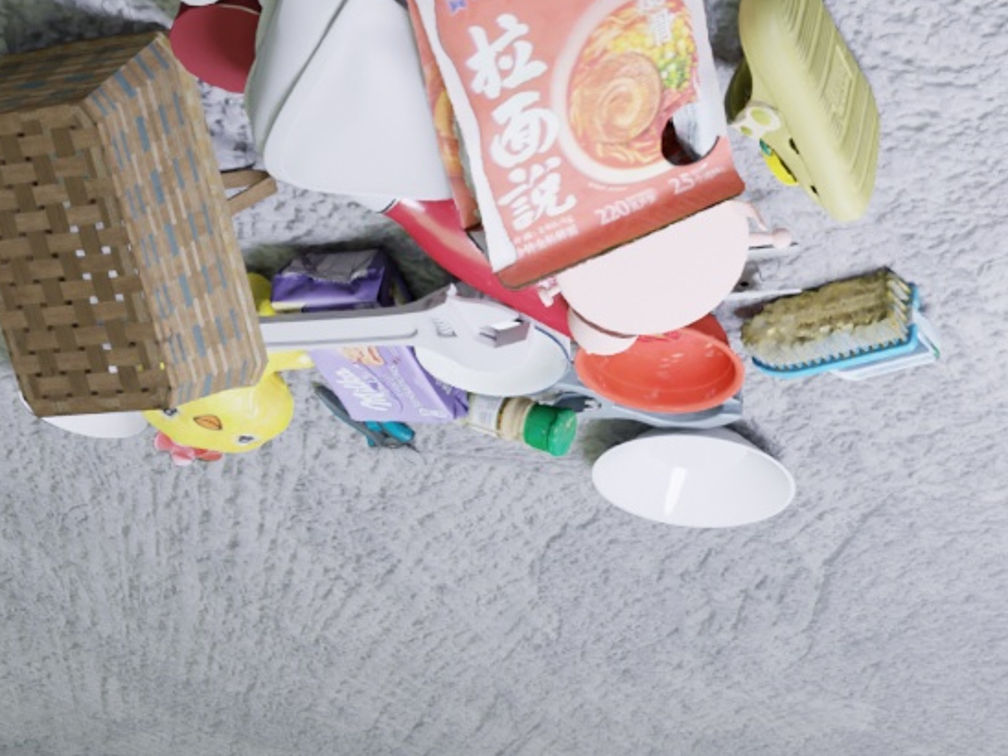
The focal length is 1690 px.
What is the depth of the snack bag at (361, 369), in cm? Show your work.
Endpoints: (310, 249), (431, 424)
Real size ≈ 16.8 cm
Size in pixels = √((431 − 310)² + (424 − 249)²) = 213 px
Depth = focal length × real size / size in pixels = 1690 × 16.8 / 213 = 133.3 cm
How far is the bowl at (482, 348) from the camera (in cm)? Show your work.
Endpoints: (430, 309), (568, 372)
Real size ≈ 11.6 cm
Size in pixels = √((568 − 430)² + (372 − 309)²) = 152 px
Depth = focal length × real size / size in pixels = 1690 × 11.6 / 152 = 129.0 cm
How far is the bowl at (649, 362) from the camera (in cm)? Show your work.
Endpoints: (591, 390), (736, 353)
Real size ≈ 11.5 cm
Size in pixels = √((736 − 591)² + (390 − 353)²) = 150 px
Depth = focal length × real size / size in pixels = 1690 × 11.5 / 150 = 129.6 cm
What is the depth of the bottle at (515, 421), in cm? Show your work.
Endpoints: (469, 409), (577, 435)
Real size ≈ 9.3 cm
Size in pixels = √((577 − 469)² + (435 − 409)²) = 111 px
Depth = focal length × real size / size in pixels = 1690 × 9.3 / 111 = 141.6 cm
